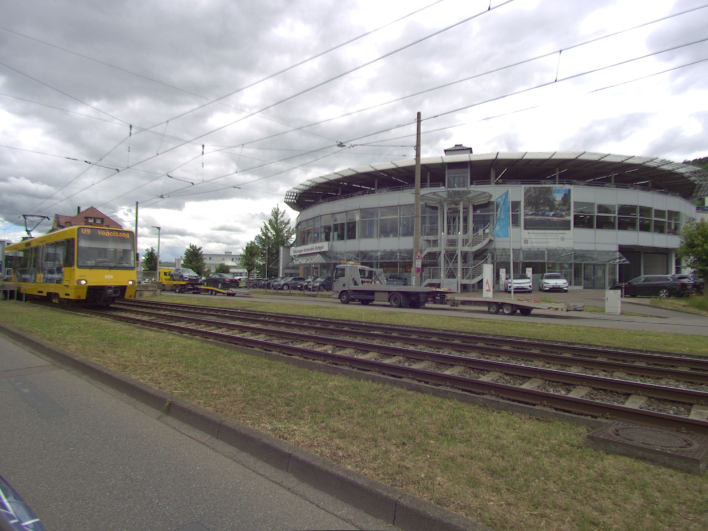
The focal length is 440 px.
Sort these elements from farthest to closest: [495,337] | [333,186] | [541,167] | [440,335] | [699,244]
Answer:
[333,186]
[541,167]
[699,244]
[440,335]
[495,337]

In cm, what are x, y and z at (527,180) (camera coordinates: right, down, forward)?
(1930, -914, 4954)

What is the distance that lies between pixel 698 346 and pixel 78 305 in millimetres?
22688

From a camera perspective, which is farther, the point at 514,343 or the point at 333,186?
the point at 333,186

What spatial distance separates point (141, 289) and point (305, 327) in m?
20.1

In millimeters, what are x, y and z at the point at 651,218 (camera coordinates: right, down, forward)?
(33822, -5198, 51015)

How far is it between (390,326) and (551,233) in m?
32.1

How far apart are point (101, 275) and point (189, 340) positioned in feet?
33.6

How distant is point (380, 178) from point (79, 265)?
34577 millimetres

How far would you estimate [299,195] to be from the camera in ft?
192

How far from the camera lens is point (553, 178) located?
48600 mm

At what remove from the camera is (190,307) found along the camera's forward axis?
23952mm

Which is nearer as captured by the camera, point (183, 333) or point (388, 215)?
point (183, 333)

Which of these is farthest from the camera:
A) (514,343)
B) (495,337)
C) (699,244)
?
(699,244)

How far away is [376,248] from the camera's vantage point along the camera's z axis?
151 ft

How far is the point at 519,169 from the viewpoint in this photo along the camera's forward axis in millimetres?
43939

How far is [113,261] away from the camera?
20.4 metres

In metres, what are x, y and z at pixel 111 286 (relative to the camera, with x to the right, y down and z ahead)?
(-10.60, 0.87, 19.03)

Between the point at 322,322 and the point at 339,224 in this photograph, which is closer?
the point at 322,322

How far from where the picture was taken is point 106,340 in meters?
9.97

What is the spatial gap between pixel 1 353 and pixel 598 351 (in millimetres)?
12031

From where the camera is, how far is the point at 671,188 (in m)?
51.9

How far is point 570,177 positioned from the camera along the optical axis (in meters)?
46.7
